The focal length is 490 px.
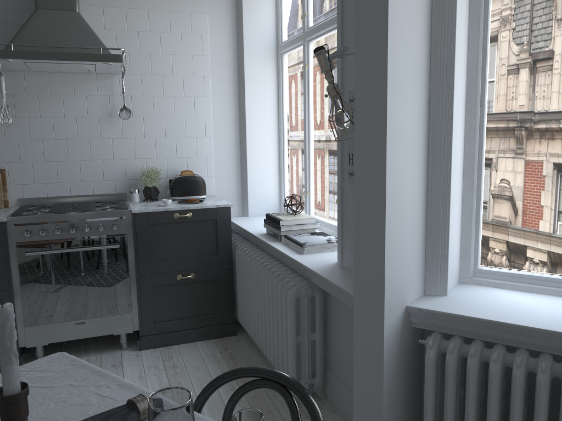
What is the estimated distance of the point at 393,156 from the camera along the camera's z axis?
177cm

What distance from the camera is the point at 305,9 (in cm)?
356

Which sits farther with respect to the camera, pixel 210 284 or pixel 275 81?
pixel 275 81

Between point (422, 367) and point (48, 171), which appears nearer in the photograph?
point (422, 367)

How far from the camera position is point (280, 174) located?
4.30 m

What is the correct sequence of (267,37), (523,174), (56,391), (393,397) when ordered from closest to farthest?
(56,391) < (393,397) < (523,174) < (267,37)

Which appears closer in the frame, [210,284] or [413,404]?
[413,404]

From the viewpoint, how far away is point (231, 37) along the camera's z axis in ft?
13.4

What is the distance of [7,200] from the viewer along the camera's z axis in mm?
3643

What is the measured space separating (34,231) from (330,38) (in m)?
2.36

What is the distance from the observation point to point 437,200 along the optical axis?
2013 millimetres

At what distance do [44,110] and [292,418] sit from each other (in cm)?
333

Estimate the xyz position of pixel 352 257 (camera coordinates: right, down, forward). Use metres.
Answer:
(0.36, 0.24, 2.46)

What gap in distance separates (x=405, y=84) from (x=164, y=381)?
234 centimetres

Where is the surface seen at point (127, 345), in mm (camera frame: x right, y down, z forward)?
(-1127, 990, 3562)

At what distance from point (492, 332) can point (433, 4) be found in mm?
1288

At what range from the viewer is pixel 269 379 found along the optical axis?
1275mm

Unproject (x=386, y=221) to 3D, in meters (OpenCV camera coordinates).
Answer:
(0.38, 0.04, 1.76)

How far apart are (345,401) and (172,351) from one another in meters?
1.45

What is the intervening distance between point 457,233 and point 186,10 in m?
2.92

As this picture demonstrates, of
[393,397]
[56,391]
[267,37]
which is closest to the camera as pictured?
[56,391]

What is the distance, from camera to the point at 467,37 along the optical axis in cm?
207

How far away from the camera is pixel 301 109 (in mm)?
3846
